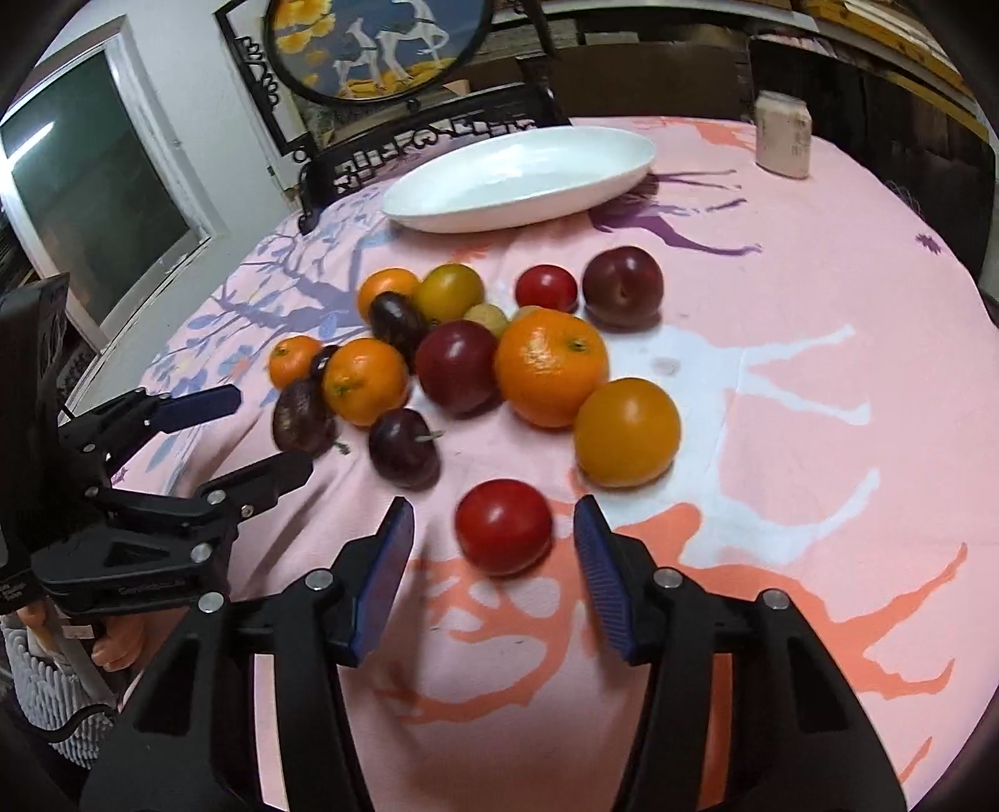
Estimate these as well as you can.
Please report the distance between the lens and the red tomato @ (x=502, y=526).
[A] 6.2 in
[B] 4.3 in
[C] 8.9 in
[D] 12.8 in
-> [B] 4.3 in
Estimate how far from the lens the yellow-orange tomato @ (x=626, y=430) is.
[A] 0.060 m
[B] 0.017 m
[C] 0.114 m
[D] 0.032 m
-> [C] 0.114 m
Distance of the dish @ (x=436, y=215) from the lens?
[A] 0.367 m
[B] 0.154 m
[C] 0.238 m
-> [C] 0.238 m
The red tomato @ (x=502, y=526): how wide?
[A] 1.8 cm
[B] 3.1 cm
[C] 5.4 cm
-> [B] 3.1 cm
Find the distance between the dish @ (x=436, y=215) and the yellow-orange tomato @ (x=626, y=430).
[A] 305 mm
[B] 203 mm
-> [B] 203 mm
